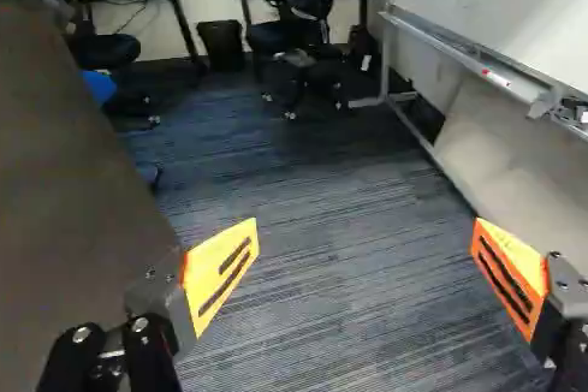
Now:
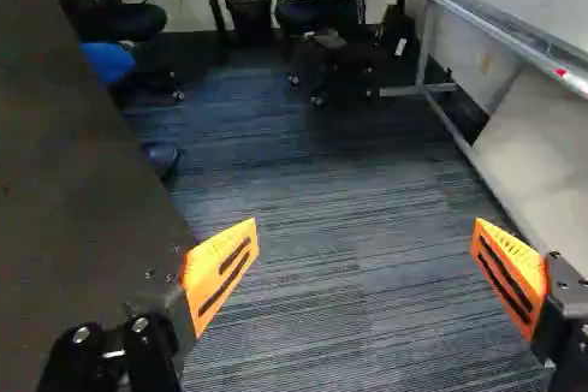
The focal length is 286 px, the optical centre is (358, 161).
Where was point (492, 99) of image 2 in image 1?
[446, 102]
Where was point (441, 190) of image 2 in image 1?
[409, 185]
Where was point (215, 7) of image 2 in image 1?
[187, 35]
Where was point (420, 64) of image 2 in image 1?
[383, 77]
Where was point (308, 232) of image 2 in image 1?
[289, 231]
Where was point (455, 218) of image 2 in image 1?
[422, 208]
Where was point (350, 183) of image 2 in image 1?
[326, 185]
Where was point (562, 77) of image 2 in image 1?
[486, 75]
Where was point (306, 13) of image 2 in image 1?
[274, 37]
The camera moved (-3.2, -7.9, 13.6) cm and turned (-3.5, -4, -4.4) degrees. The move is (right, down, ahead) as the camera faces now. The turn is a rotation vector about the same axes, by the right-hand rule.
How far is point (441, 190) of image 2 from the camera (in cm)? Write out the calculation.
Same point in image 1: (409, 185)
Lens distortion: small
With the camera's turn undone = (409, 185) rotated by (3.5, 4, 4.4) degrees = (428, 172)
Shift in y = 172 - 190 = -18 px
Pixels from centre = 172 - 161 = 11 px
Depth = (focal length * move down - pixels from centre * move ahead) / shift = (286 * (-7.9) - 11 * 13.6) / (-18) = (-2259.4 - 149.6) / (-18) = -2409 / (-18) = 133.8 cm
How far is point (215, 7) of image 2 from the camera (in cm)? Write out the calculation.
Same point in image 1: (187, 35)
Lens distortion: small
With the camera's turn undone = (187, 35) rotated by (3.5, 4, 4.4) degrees = (219, 7)
Shift in x = 219 - 215 = 4 px, too small to triangulate
Depth by eye ≈ 250.0 cm
